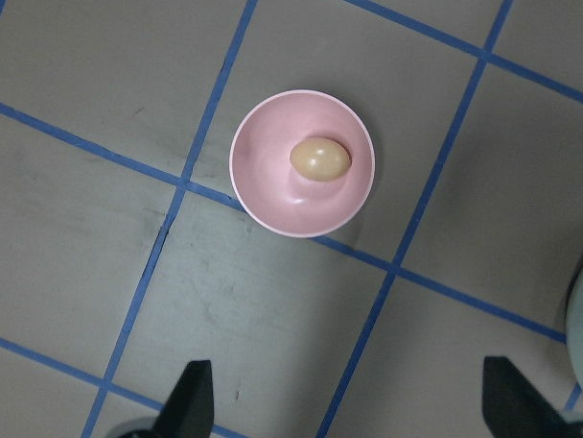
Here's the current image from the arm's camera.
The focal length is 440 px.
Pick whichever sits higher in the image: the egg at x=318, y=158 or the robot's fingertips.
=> In the image, the egg at x=318, y=158 appears higher than the robot's fingertips.
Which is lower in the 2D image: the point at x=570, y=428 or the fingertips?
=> The point at x=570, y=428 is lower in the 2D image.
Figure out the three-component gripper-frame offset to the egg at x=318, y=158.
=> Reaching the egg at x=318, y=158 means the fingers travel 0.3 cm to the left, 7.7 cm up and 27.9 cm forward.
